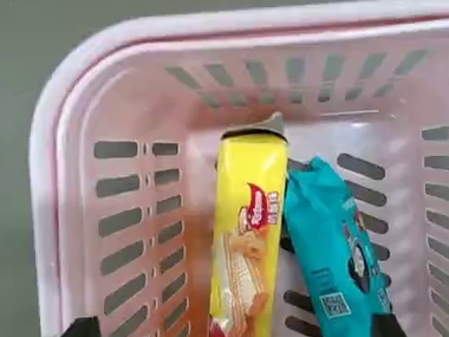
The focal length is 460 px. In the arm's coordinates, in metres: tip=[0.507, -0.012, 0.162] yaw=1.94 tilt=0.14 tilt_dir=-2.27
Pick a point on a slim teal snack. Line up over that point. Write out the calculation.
Slim teal snack: at (342, 267)
Going straight down, the gripper lands at: (256, 274)
Gap right in the picture ≈ 0.044 m
Gap up in the picture ≈ -0.007 m
Picture right, in the arm's axes = (cos(yaw), sin(yaw)) = (cos(1.94), sin(1.94)) = (-0.361, 0.933)
Picture up, in the arm's axes = (-sin(yaw), cos(yaw)) = (-0.933, -0.361)
Move = gap right × picture right + gap up × picture up = 0.044 × (-0.361, 0.933) + (-0.007) × (-0.933, -0.361) = (-0.009, 0.044) m
Goal = tip + move = (0.507, -0.012) + (-0.009, 0.044) = (0.498, 0.032) m
Distance to move = √((-0.009)² + 0.044²) = 0.045 m
Lined up before the move (within 0.02 m)? 0.045 ≥ 0.02, so no
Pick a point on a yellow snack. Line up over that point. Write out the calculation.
Yellow snack: at (241, 280)
Going straight down, the gripper lands at: (256, 274)
Gap right in the picture ≈ -0.007 m
Gap up in the picture ≈ -0.004 m
Picture right, in the arm's axes = (cos(yaw), sin(yaw)) = (cos(1.94), sin(1.94)) = (-0.361, 0.933)
Picture up, in the arm's axes = (-sin(yaw), cos(yaw)) = (-0.933, -0.361)
Move = gap right × picture right + gap up × picture up = -0.007 × (-0.361, 0.933) + (-0.004) × (-0.933, -0.361) = (0.006, -0.005) m
Goal = tip + move = (0.507, -0.012) + (0.006, -0.005) = (0.513, -0.017) m
Distance to move = √(0.006² + (-0.005)²) = 0.008 m
Lined up before the move (within 0.02 m)? 0.008 < 0.02, so yes
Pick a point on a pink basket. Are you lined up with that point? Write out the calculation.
Pink basket: at (303, 14)
Going straight down, the gripper lands at: (256, 274)
Gap right in the picture ≈ 0.022 m
Gap up in the picture ≈ 0.104 m
Picture right, in the arm's axes = (cos(yaw), sin(yaw)) = (cos(1.94), sin(1.94)) = (-0.361, 0.933)
Picture up, in the arm's axes = (-sin(yaw), cos(yaw)) = (-0.933, -0.361)
Move = gap right × picture right + gap up × picture up = 0.022 × (-0.361, 0.933) + 0.104 × (-0.933, -0.361) = (-0.105, -0.017) m
Goal = tip + move = (0.507, -0.012) + (-0.105, -0.017) = (0.402, -0.029) m
Distance to move = √((-0.105)² + (-0.017)²) = 0.106 m
Lined up (within 0.02 m)? 0.106 ≥ 0.02, so no
